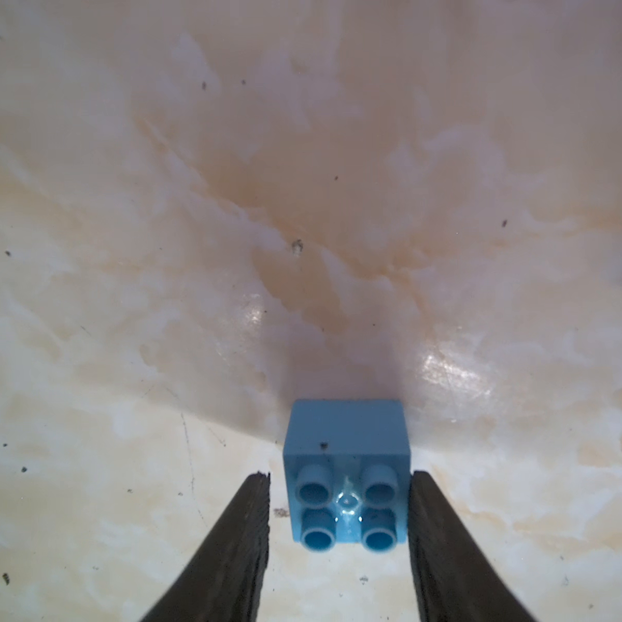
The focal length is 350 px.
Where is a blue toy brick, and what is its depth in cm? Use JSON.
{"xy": [345, 454], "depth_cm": 8.3}
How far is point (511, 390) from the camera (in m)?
0.10
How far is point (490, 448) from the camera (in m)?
0.11
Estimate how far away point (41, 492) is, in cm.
12.1
